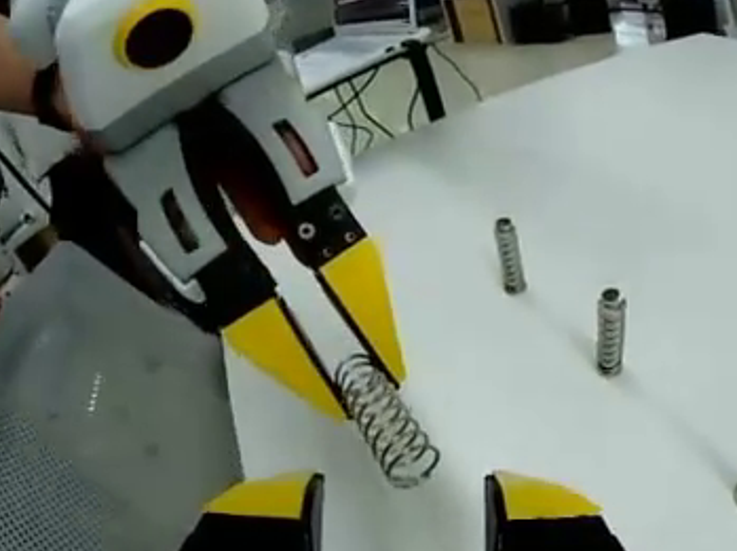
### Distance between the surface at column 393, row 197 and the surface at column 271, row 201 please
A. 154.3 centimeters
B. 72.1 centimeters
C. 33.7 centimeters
C.

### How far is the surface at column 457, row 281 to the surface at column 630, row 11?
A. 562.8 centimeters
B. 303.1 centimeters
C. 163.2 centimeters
A.

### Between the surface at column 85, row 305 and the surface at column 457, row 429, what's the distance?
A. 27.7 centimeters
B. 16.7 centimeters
A.

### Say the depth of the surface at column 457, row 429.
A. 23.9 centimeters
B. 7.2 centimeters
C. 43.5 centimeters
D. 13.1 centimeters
A.

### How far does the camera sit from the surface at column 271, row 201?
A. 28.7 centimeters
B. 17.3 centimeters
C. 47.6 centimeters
B.

